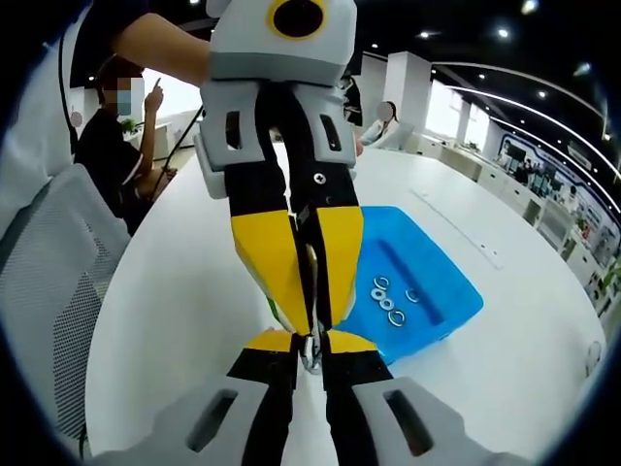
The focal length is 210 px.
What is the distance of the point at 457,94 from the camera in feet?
11.574

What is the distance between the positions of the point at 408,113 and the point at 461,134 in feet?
7.663

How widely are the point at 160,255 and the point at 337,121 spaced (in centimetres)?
24.9

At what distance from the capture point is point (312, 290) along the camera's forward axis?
8.0 centimetres

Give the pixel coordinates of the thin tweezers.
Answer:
(310, 352)

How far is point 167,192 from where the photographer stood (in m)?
0.347

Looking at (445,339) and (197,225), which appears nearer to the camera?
(445,339)

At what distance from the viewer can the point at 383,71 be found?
3.400m

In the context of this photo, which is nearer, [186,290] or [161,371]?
[161,371]

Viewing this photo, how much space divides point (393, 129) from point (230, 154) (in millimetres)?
2377

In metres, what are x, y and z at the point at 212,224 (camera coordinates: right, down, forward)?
(-0.144, -0.019, 0.271)

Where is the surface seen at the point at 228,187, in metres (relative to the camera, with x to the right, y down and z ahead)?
(-0.031, -0.019, 0.071)

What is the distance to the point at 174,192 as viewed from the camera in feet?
1.136

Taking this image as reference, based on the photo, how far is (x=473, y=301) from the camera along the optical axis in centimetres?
13.5

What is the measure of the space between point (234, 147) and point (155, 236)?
253 mm

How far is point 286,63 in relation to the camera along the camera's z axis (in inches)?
3.08

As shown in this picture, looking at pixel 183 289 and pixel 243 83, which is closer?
pixel 243 83

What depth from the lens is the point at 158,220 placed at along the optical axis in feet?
0.873
